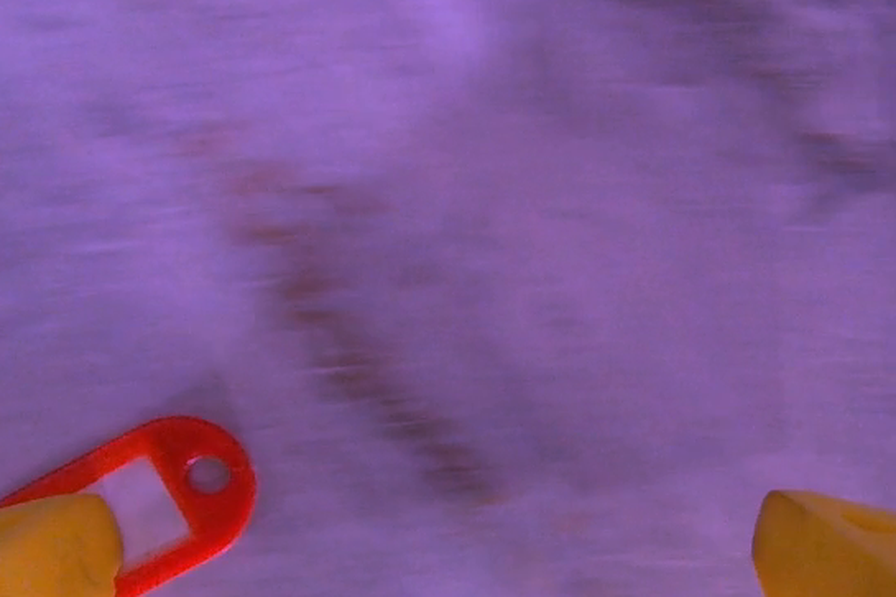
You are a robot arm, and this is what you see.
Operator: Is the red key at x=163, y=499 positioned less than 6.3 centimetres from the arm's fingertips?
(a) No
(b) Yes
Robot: b
